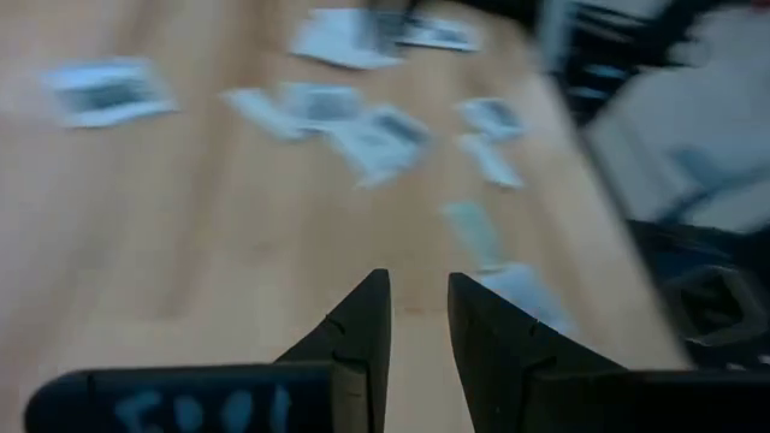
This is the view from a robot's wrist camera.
- Which way, and how far, should the hand shift sideways to be centered on the white printed paper packet at [111, 92]? No need to be exact.
- 182 mm left
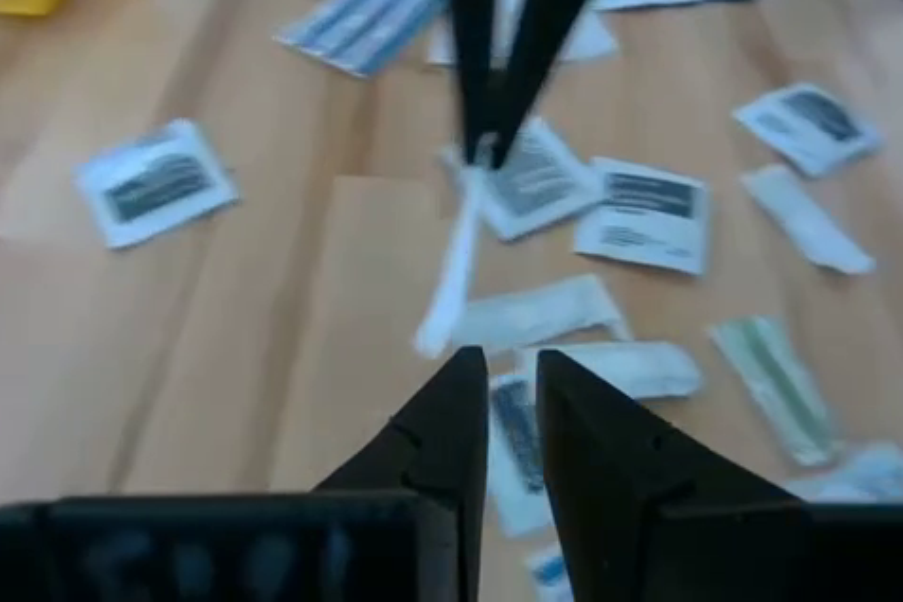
- Which way, and how far, should the hand shift sideways to be centered on the white packet at [828, 248]? No need to be exact.
- 139 mm right
